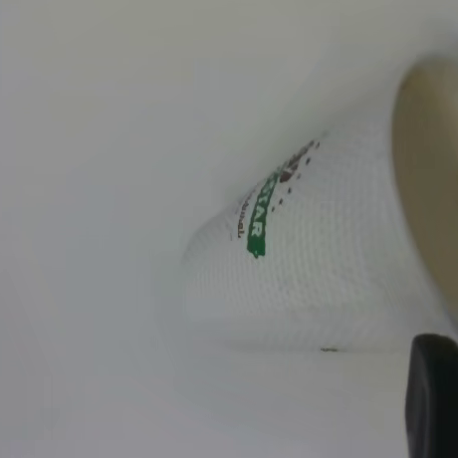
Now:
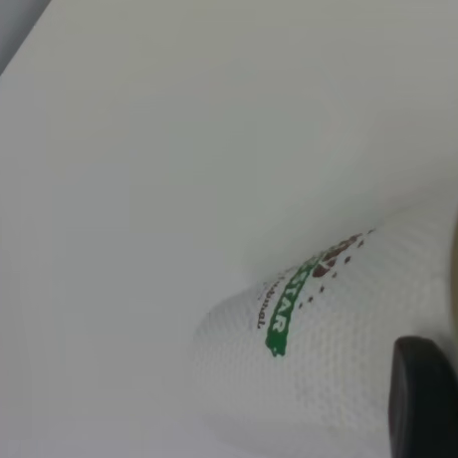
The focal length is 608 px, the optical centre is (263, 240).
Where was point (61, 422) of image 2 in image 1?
[67, 370]
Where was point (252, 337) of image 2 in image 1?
[234, 246]
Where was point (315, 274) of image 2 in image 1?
[281, 180]
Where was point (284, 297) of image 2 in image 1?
[257, 205]
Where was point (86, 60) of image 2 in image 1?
[30, 21]
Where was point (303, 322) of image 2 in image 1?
[277, 222]
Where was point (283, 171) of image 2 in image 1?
[239, 101]
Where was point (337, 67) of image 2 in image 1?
out of view
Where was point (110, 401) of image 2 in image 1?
[111, 342]
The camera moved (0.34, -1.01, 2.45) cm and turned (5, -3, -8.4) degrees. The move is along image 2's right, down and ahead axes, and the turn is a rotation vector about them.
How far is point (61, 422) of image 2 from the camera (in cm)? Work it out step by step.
In image 1: (67, 370)
Lens distortion: small
With the camera's turn undone = (67, 370) rotated by (-5, 3, 8.4) degrees = (77, 396)
Parallax in y = 396 - 422 = -26 px
Pixels from centre = 396 - 240 = 156 px
Depth = (focal length × move down - pixels from centre × move ahead) / parallax = (608 × (-1.01) - 156 × 2.45) / (-26) = (-614.08 - 382.2) / (-26) = -996.28 / (-26) = 38.3 cm
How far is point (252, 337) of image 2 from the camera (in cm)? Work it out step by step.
In image 1: (234, 246)
Lens distortion: small
With the camera's turn undone = (234, 246) rotated by (-5, 3, 8.4) degrees = (261, 297)
Parallax in y = 297 - 337 = -40 px
Pixels from centre = 297 - 240 = 57 px
Depth = (focal length × move down - pixels from centre × move ahead) / parallax = (608 × (-1.01) - 57 × 2.45) / (-40) = (-614.08 - 139.65) / (-40) = -753.73 / (-40) = 18.8 cm
